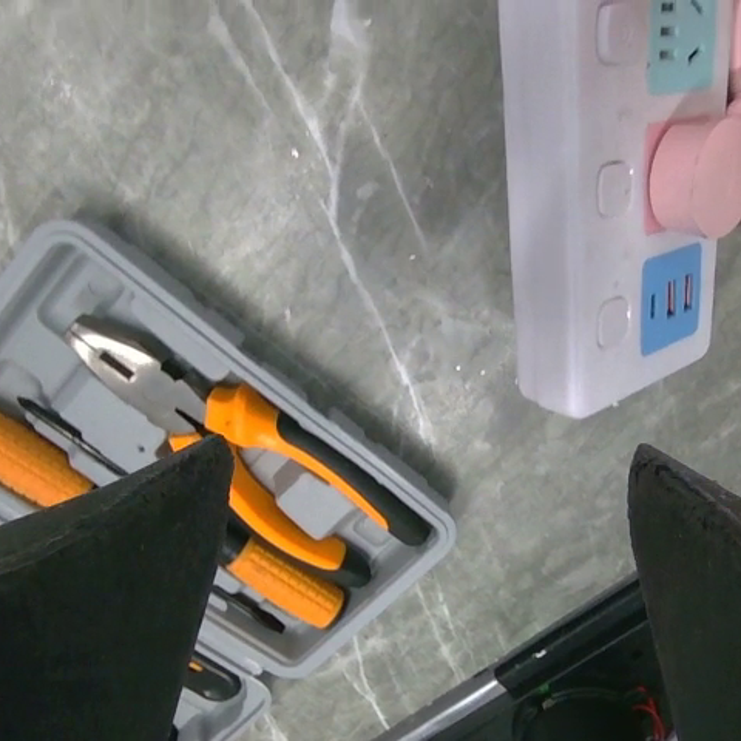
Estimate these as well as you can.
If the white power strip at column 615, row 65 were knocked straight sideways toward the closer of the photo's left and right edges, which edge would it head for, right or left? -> right
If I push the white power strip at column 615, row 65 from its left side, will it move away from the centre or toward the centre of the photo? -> away from the centre
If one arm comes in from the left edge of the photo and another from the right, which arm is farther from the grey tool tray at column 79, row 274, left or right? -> right
